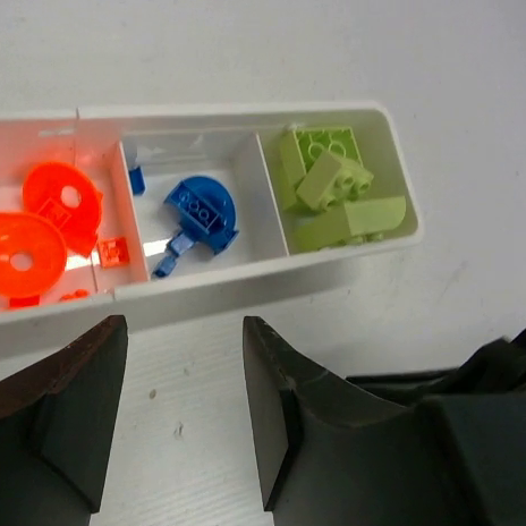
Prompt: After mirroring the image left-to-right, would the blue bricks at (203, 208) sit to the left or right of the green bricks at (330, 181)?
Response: right

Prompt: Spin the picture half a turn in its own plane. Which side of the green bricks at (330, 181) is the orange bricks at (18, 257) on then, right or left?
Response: right

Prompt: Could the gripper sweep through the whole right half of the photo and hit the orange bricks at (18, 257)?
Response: no

